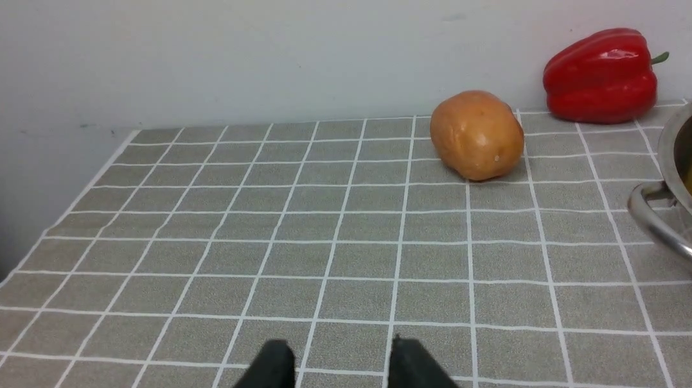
How much jaw opening does the potato require (m)?
Answer: Approximately 0.064 m.
Estimate how far from the lens the potato is. Report lengths in m.
Answer: 0.429 m, roughly.
